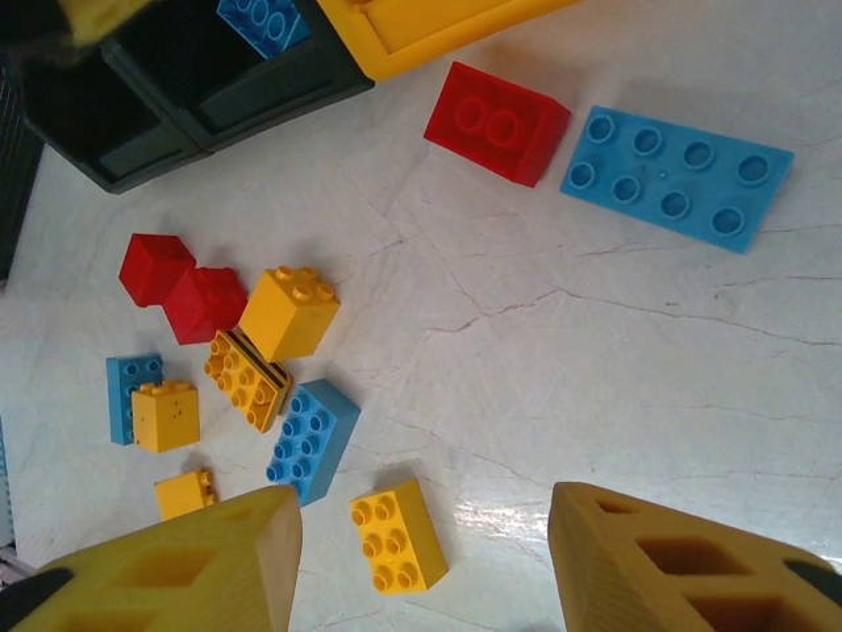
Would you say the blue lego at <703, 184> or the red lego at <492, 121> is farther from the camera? the red lego
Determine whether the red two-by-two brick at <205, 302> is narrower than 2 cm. no
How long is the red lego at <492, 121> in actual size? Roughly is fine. ~5 cm
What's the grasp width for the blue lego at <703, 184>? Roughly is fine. ~3 cm
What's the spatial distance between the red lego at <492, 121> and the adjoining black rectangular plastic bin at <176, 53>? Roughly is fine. ~18 cm
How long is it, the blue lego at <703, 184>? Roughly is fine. ~6 cm
